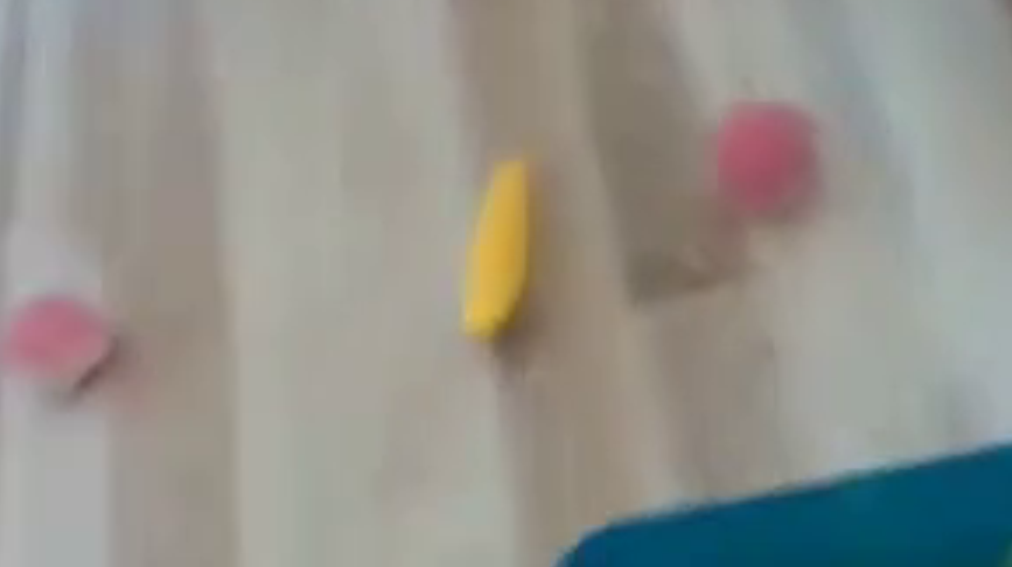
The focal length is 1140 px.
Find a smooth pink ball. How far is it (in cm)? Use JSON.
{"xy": [768, 134], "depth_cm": 31.9}
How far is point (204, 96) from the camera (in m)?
0.419
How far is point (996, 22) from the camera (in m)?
0.343
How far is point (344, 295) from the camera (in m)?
0.367
